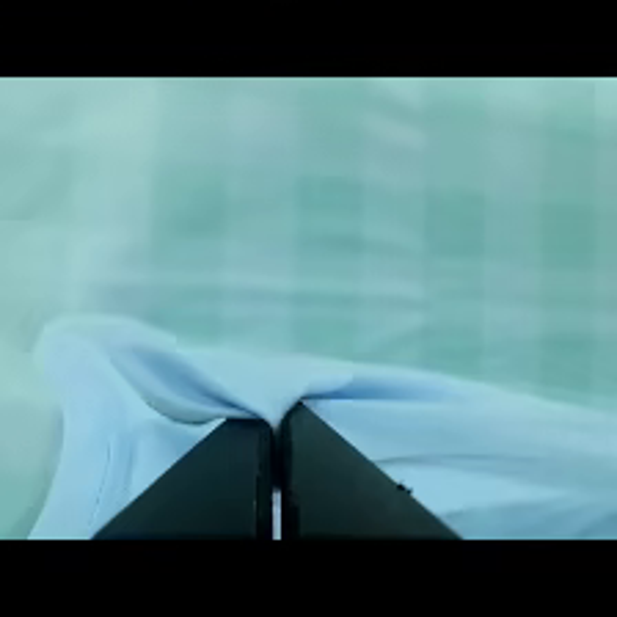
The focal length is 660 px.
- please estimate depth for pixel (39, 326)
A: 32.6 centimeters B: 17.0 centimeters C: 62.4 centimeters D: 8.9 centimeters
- A
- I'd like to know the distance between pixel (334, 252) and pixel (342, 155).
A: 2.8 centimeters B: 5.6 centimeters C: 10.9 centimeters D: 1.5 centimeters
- B
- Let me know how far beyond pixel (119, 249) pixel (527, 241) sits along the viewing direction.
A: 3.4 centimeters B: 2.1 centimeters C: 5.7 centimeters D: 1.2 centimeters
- C
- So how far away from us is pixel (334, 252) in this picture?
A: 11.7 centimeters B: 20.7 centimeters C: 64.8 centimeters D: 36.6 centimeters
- D
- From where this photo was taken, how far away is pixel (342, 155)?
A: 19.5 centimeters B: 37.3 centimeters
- B
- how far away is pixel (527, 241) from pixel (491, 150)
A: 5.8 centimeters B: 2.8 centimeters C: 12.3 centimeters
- A
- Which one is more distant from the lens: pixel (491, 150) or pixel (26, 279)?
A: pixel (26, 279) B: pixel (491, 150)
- B
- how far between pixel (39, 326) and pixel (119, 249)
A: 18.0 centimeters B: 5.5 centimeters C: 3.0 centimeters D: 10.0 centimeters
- B
